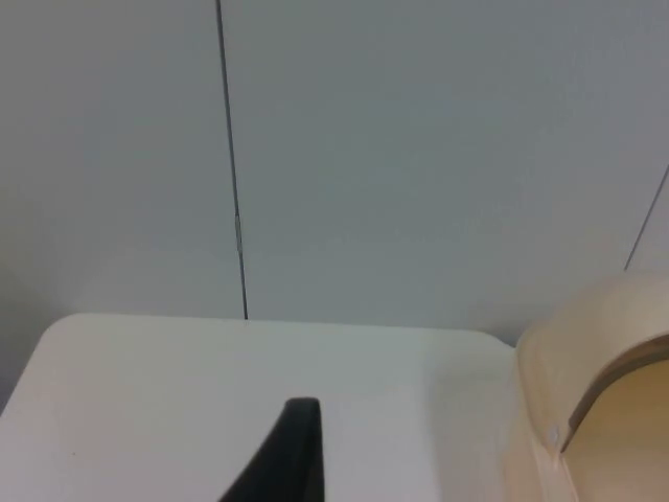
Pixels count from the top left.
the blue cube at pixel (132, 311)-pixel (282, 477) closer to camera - not visible
the grey partition wall at pixel (418, 157) depth - 579 millimetres
depth reading for pixel (37, 471) - 566 millimetres
